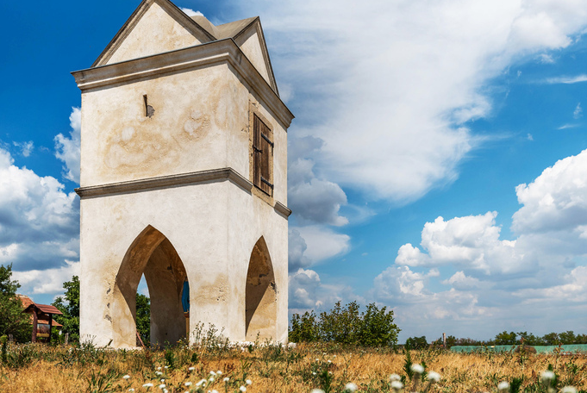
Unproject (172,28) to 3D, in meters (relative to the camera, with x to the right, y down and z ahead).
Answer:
(-3.42, -4.77, 14.26)

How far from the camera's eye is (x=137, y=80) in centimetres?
1408

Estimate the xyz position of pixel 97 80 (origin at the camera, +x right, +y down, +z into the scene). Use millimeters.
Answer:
(-5595, -3307, 14381)

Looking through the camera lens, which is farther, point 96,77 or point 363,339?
point 363,339

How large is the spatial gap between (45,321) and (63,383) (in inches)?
1760

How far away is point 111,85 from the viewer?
1432 cm

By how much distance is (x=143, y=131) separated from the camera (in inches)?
541

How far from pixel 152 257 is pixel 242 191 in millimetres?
5463

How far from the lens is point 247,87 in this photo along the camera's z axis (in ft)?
47.0

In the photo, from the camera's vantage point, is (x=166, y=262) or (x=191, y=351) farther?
(x=166, y=262)

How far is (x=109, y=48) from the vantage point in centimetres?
1475

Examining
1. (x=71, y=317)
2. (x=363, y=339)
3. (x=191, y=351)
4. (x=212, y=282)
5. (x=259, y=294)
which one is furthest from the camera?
(x=71, y=317)

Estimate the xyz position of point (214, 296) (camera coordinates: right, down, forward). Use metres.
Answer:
(-1.97, 2.49, 12.18)

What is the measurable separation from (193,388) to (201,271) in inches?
305

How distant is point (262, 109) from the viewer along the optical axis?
15.2 meters

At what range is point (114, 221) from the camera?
44.4 feet

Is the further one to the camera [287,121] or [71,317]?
[71,317]

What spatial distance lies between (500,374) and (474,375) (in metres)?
0.36

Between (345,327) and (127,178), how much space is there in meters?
12.9

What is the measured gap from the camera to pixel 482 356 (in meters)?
9.01

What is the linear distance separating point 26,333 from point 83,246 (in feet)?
104

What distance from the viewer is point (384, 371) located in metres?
7.08

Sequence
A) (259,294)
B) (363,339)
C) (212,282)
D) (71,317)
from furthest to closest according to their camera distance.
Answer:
1. (71,317)
2. (363,339)
3. (259,294)
4. (212,282)
